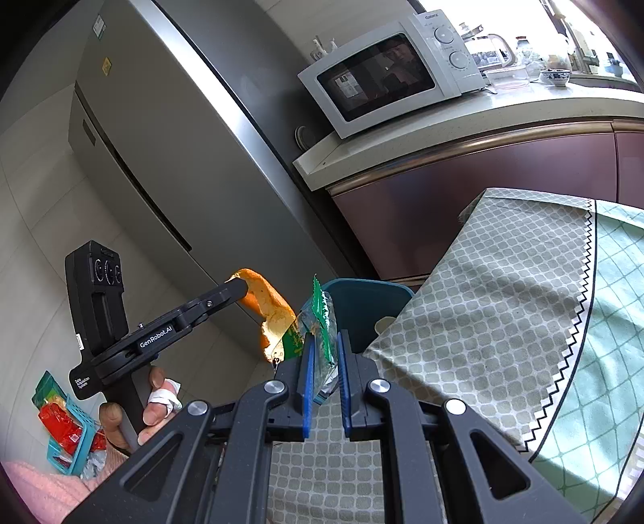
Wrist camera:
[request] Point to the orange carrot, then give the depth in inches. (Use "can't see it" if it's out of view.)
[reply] can't see it
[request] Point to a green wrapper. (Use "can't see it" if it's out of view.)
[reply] x=322, y=319
